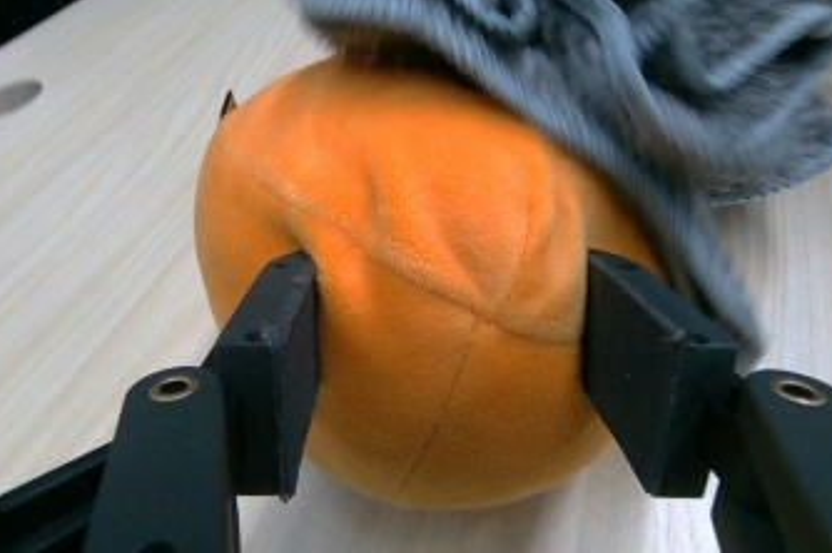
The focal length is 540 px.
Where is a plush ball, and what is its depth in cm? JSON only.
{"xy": [372, 170], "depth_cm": 10.0}
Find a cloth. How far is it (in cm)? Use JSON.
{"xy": [663, 85], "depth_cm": 11.9}
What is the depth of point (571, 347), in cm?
9.0
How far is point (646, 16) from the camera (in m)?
0.12
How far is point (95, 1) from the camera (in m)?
0.49
